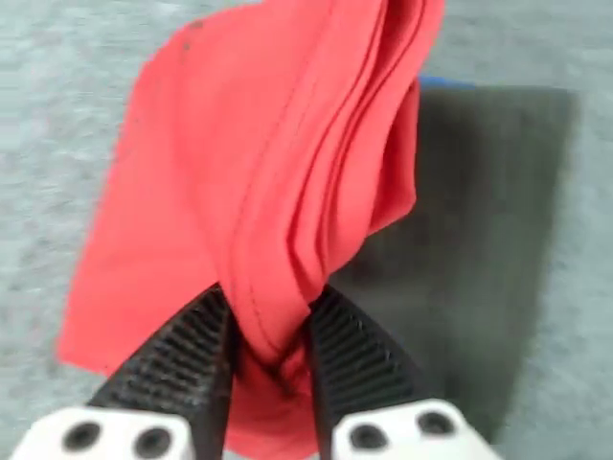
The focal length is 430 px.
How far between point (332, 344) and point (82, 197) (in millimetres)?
207

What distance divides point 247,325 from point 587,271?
0.239 m

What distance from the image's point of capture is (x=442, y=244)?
0.855 feet

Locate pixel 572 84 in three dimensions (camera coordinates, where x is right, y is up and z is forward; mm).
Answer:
(164, 84, 263)

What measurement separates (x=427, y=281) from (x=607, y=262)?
0.363ft

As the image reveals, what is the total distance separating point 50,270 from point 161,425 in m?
0.218

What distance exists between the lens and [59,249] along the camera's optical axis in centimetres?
25.4

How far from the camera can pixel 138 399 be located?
8.3 centimetres

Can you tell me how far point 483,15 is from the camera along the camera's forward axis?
0.260m

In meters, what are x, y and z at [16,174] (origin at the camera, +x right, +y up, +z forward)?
(-0.165, 0.029, 0.253)

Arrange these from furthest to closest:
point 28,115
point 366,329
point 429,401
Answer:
1. point 28,115
2. point 366,329
3. point 429,401

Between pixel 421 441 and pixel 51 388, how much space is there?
0.254 metres

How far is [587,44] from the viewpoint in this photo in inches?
10.31

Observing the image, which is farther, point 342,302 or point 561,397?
point 561,397

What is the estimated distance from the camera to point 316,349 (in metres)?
0.101

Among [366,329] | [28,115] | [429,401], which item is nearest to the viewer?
[429,401]

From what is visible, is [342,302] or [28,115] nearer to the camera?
[342,302]

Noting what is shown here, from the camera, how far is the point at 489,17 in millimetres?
260

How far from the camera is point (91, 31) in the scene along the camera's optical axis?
0.254m

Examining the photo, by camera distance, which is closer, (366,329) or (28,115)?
(366,329)

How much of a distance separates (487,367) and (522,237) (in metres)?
0.081

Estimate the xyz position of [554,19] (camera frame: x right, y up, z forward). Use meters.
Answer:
(0.152, 0.123, 0.261)

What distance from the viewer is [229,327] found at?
0.110m
